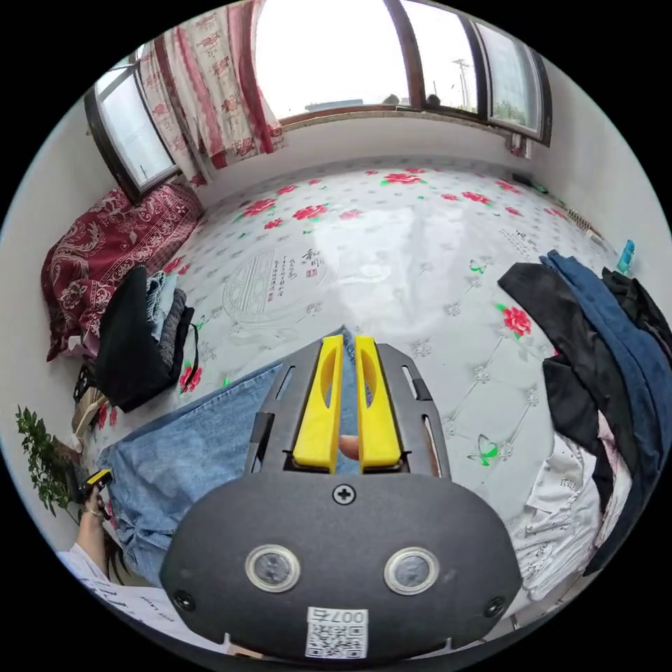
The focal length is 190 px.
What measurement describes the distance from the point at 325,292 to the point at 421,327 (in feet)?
0.761

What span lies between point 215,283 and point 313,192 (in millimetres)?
680

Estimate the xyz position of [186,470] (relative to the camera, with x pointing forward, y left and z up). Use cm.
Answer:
(27.7, 30.4, -25.7)

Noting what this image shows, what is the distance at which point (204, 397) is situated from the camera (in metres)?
0.368

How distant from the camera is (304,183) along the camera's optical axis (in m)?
0.940

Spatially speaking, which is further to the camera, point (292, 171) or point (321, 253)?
point (292, 171)

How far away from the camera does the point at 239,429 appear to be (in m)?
0.314

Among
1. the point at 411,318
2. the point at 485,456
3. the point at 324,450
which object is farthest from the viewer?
the point at 411,318

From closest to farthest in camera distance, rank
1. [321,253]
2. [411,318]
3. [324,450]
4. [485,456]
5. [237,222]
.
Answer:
[324,450]
[485,456]
[411,318]
[321,253]
[237,222]

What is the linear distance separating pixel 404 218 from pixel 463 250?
24.1 centimetres

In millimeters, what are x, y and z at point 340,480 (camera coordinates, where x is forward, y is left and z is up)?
(47, -1, -38)

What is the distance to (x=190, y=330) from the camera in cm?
50.1

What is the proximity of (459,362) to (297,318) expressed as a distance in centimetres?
34.7

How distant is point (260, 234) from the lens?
0.699 meters

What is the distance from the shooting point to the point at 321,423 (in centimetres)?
7.0

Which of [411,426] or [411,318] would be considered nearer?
[411,426]

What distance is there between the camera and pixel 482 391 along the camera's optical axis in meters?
0.282

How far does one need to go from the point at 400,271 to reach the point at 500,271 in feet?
0.965

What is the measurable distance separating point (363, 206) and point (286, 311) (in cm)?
54.8

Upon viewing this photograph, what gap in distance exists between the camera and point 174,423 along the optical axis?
13.39 inches

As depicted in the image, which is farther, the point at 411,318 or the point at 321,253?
the point at 321,253

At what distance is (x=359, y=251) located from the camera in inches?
20.27

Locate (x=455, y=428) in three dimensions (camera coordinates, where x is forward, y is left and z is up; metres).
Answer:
(0.266, -0.191, -0.137)
